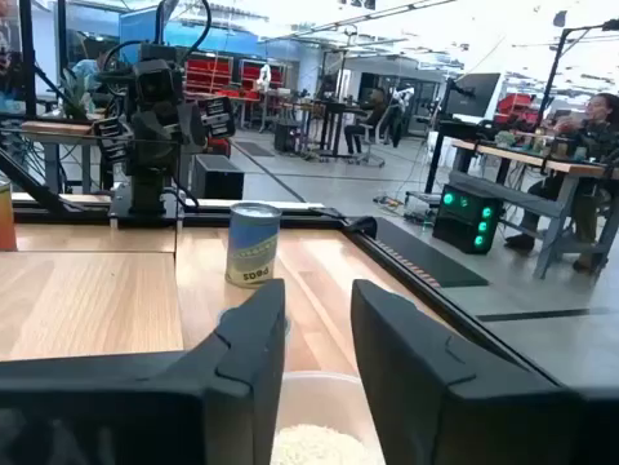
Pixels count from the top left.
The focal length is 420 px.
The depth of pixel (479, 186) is 4.03 m.
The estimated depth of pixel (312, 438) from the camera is 0.30 m.
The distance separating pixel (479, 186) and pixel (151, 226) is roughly 3.82 m.
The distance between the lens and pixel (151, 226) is 0.71 m.
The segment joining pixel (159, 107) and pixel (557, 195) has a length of 3.84 m.
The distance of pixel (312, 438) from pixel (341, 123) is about 5.85 m.
